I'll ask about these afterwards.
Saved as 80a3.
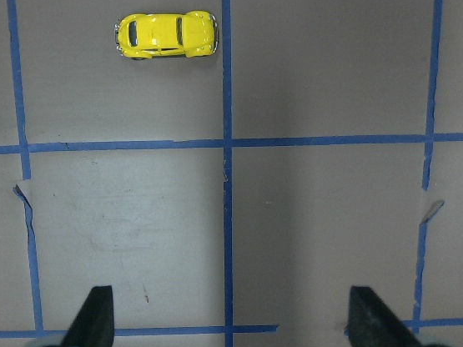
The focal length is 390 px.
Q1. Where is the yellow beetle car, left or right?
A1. Left.

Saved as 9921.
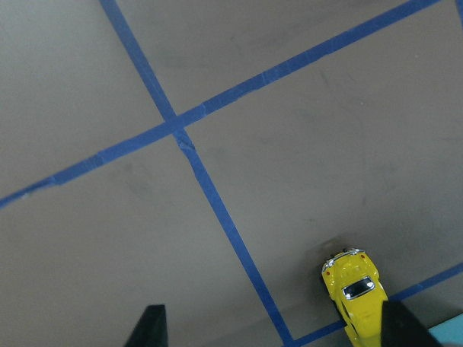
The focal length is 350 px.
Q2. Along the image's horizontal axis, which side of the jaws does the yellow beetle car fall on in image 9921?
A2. Right.

